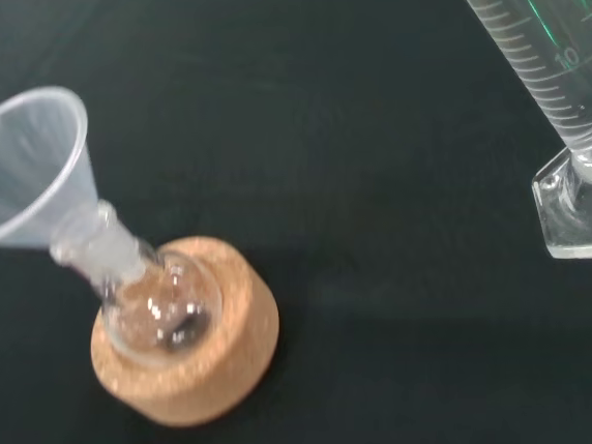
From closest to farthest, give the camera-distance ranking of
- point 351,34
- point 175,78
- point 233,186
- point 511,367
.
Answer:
point 511,367 < point 233,186 < point 351,34 < point 175,78

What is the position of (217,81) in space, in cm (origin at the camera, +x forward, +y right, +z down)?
(42.7, -5.3, -9.6)

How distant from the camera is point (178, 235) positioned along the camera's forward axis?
349 mm

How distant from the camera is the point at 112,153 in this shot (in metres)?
0.423

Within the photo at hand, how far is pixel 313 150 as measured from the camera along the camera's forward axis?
0.348 metres

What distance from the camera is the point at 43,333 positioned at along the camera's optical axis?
342 mm

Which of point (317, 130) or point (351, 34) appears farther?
point (351, 34)

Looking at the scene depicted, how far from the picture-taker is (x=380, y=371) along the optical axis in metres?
0.255

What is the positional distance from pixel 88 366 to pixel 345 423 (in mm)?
140

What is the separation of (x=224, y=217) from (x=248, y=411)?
0.373 ft

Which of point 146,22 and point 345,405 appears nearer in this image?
point 345,405

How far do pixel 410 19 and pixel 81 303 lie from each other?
255 mm

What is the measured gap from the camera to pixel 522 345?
9.46 inches

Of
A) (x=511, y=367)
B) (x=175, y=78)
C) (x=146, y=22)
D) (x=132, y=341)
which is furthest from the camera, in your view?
(x=146, y=22)

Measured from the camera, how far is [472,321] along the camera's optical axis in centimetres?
25.3

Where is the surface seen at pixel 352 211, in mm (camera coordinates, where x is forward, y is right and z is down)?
(311, 28, -5)

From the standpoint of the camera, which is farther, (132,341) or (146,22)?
(146,22)

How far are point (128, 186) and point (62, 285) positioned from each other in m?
0.072

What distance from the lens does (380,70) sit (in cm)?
36.8

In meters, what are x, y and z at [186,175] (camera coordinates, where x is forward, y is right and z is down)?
(0.378, -0.066, -0.028)

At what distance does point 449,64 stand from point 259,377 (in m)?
0.198

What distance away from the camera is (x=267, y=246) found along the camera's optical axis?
0.318m

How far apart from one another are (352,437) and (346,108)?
187 millimetres
